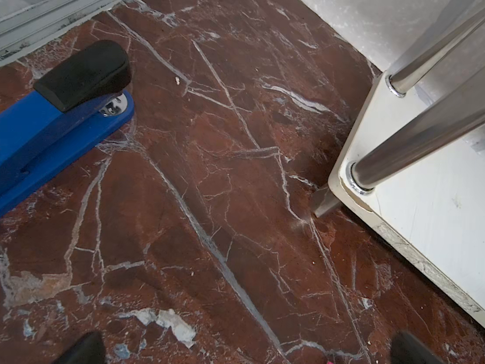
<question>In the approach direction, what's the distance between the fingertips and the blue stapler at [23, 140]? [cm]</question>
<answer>11.0 centimetres.</answer>
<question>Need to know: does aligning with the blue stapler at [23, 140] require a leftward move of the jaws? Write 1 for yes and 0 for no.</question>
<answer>1</answer>
